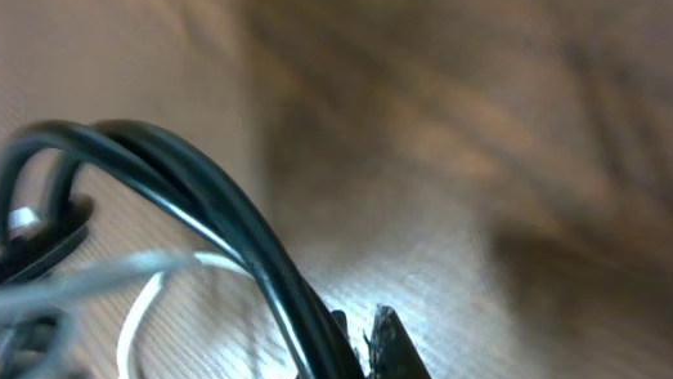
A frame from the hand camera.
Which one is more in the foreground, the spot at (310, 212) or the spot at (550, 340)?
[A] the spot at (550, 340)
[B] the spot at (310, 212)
[A]
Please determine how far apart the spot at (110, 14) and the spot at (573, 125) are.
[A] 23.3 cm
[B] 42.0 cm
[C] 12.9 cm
[A]
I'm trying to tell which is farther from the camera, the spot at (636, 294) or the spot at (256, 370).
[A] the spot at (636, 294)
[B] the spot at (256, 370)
[B]
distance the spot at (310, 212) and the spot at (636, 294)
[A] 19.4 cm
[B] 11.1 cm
[B]
